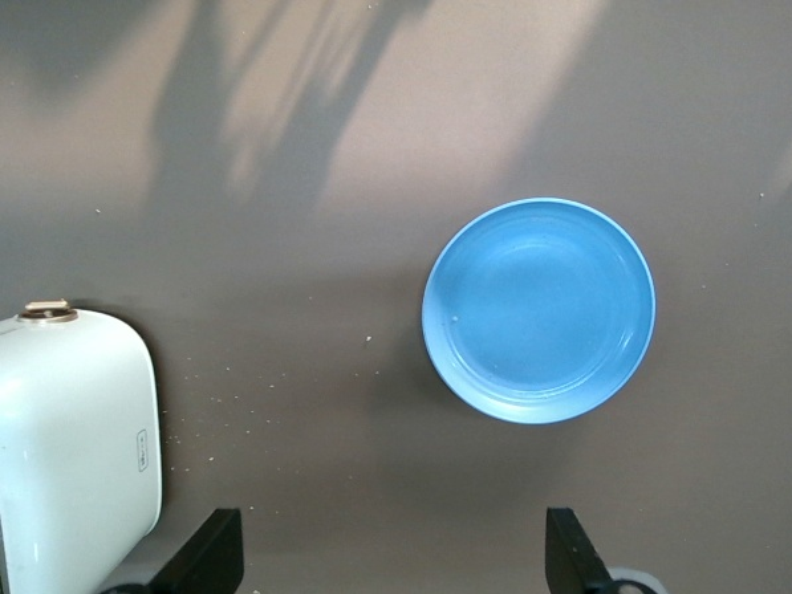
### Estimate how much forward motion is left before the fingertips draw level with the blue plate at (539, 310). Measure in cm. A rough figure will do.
30 centimetres.

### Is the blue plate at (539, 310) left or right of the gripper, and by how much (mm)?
Right 108 millimetres.

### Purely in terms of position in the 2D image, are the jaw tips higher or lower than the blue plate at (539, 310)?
Lower.

